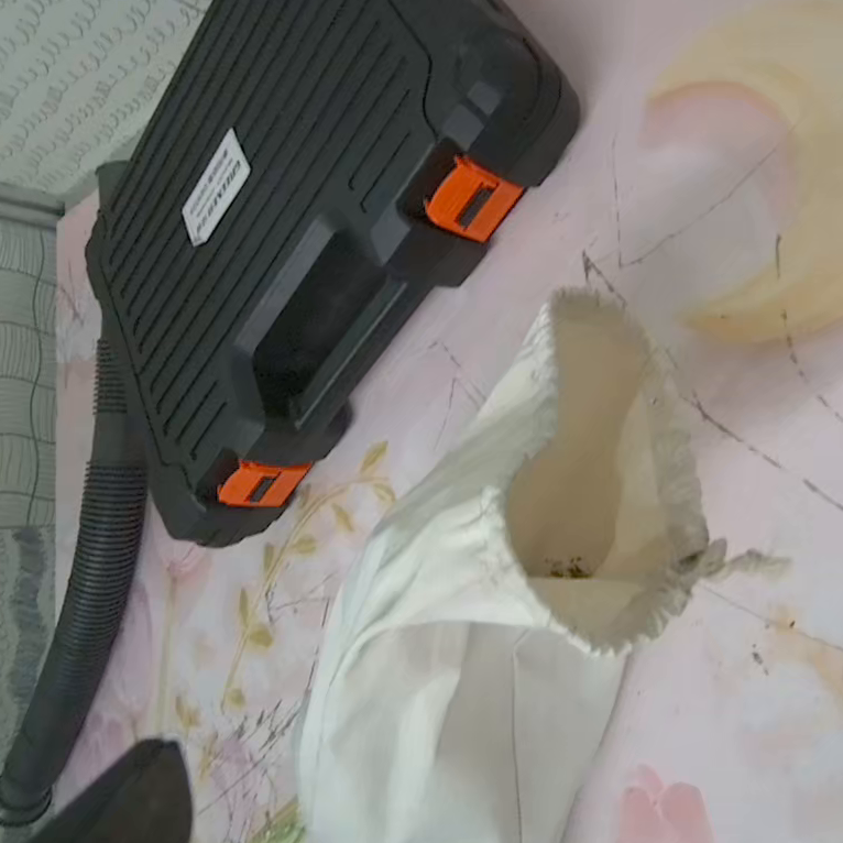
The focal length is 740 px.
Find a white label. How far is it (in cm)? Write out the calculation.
Position in the image: (227, 171)
Opposite edges: (189, 235), (240, 148)
Span in pixels = √((240 − 189)² + (235 − 148)²) = 101 px
True span ≈ 6.8 cm
Distance from the camera = focal length × true span ÷ span in pixels = 740 × 6.8 ÷ 101 = 49.8 cm
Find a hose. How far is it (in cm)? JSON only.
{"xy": [109, 519], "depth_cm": 62.2}
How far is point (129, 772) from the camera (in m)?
0.09
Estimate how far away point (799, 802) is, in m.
0.31
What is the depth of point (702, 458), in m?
0.35
